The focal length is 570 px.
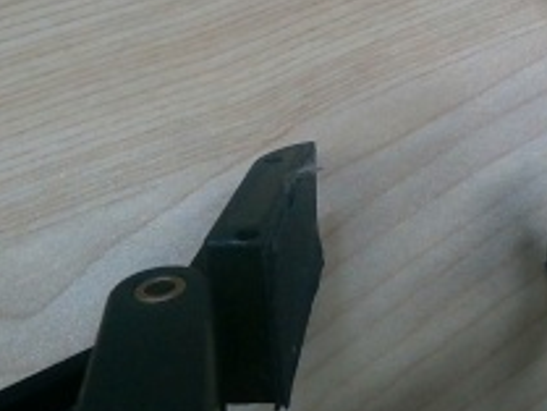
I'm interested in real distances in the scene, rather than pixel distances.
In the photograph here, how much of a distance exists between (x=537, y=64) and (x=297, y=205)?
2.88 inches

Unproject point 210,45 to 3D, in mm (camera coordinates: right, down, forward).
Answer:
(-14, -37, 135)

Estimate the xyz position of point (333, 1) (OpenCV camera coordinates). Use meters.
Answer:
(0.015, -0.050, 0.135)

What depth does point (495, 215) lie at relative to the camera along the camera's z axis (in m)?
0.107

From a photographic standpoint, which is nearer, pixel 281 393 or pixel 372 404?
pixel 281 393

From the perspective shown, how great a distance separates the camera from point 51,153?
0.425ft

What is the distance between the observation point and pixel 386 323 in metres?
0.103

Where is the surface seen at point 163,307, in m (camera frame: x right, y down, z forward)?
(-0.012, 0.011, 0.068)

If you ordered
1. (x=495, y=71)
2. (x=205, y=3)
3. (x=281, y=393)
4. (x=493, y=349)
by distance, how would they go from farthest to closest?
(x=205, y=3), (x=495, y=71), (x=493, y=349), (x=281, y=393)

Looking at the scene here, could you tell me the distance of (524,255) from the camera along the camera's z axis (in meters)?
0.103

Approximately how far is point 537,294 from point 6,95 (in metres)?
0.121

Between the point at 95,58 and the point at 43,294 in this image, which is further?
the point at 95,58

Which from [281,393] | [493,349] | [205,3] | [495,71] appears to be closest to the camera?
[281,393]

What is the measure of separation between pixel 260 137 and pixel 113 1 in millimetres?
55

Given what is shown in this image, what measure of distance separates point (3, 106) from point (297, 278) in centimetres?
8.9

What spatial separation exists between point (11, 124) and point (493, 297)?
107 mm

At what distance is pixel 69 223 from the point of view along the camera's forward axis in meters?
0.122

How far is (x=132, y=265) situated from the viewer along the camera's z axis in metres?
0.116

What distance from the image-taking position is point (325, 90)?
0.411 ft

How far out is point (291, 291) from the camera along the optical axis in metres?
0.080

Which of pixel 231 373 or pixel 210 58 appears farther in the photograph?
pixel 210 58

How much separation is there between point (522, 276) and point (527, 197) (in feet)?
0.054

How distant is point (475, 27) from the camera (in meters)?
0.126
